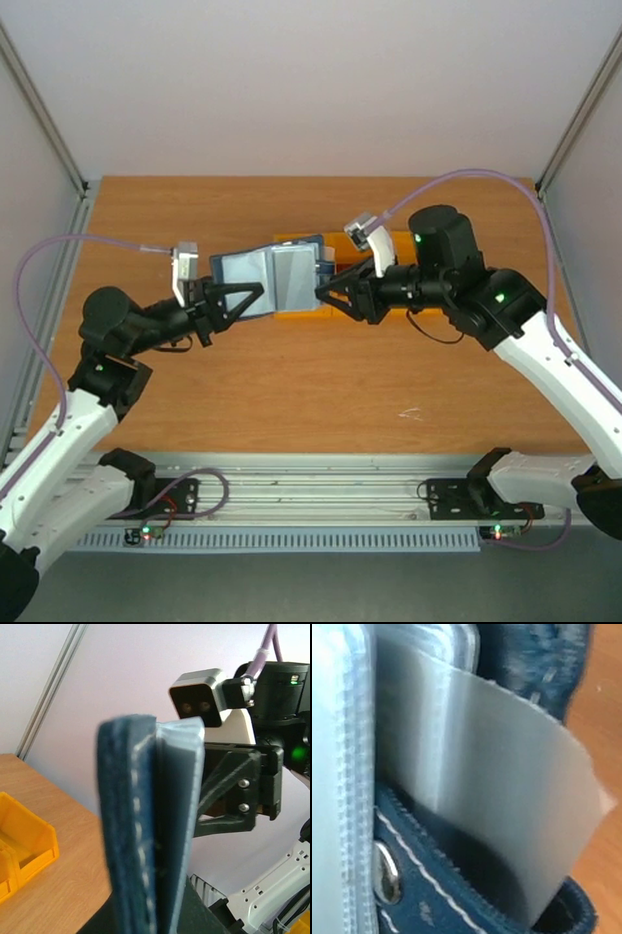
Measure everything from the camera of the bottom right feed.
<question>How far is the spot at pixel (620, 729) from where the picture was taken? A rough figure will do.</question>
<answer>55 centimetres.</answer>
<question>distance camera the spot at pixel (403, 645)
A rough figure will do.</question>
<answer>7 centimetres.</answer>
<question>Verify: the spot at pixel (312, 676) has smaller depth from the camera than the spot at pixel (620, 782). Yes or no?</question>
<answer>Yes.</answer>
<question>Give the 3D distance separating the spot at pixel (620, 782) and the spot at pixel (344, 722). A rough figure will do.</question>
<answer>47 centimetres.</answer>
<question>The spot at pixel (323, 627): less than 8.6 centimetres from camera? Yes or no?</question>
<answer>Yes.</answer>
<question>Can you tell how far the spot at pixel (344, 722) is from the camera? A rough figure will do.</question>
<answer>7 centimetres.</answer>
<question>What's the distance from my viewpoint to the spot at pixel (344, 853)? A rough figure will do.</question>
<answer>8 centimetres.</answer>
